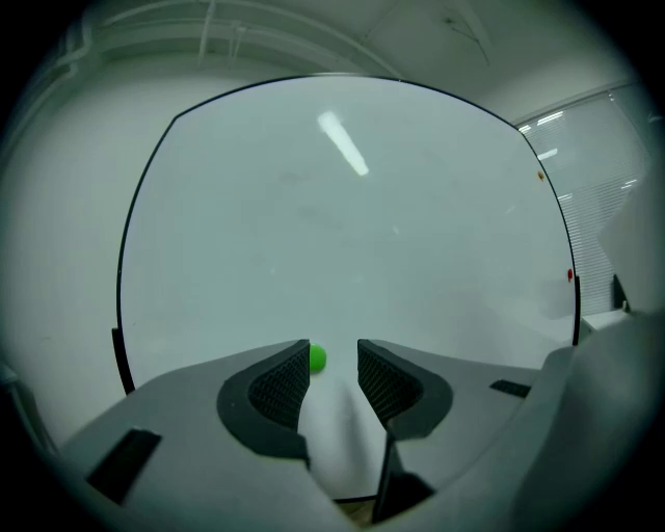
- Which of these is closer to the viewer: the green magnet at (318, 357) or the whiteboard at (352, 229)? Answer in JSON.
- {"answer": "green magnet"}
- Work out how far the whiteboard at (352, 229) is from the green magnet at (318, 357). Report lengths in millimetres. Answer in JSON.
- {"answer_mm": 143}
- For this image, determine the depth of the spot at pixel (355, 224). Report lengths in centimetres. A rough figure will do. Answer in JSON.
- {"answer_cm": 17}
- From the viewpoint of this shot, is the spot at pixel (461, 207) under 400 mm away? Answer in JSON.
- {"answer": true}
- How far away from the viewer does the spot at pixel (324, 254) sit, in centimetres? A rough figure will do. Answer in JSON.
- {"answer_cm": 17}
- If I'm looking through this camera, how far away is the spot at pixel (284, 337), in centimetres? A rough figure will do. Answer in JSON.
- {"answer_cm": 15}
